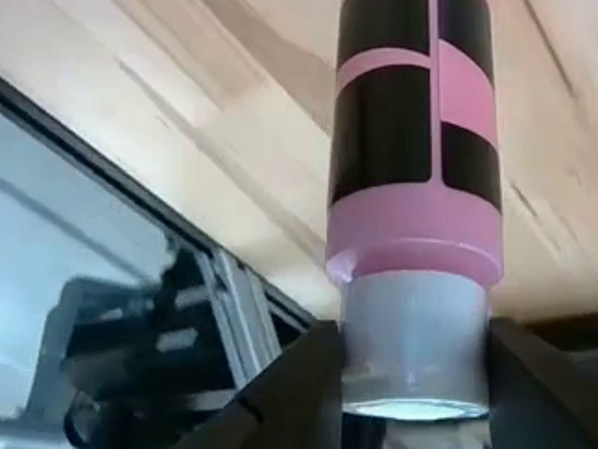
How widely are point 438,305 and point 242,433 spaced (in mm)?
43

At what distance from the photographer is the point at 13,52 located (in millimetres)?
230

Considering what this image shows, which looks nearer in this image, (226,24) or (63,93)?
(226,24)

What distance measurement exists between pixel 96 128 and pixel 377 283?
18.5 cm

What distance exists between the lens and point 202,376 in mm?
446

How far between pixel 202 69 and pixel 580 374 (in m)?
0.168

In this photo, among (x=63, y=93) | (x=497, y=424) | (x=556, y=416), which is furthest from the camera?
(x=63, y=93)

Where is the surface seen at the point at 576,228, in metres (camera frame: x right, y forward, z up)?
(0.108, 0.223, -0.001)

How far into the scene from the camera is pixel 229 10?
189mm

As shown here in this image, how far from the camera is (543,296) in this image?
264mm

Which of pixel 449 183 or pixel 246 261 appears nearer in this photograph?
pixel 449 183

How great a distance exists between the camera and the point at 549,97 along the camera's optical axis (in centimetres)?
18.0

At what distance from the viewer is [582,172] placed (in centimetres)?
20.0

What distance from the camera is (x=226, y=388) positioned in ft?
1.417

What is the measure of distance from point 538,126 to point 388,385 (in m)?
0.131

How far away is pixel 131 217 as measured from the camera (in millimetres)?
299

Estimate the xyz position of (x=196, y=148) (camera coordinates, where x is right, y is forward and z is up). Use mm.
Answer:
(-40, 245, 30)
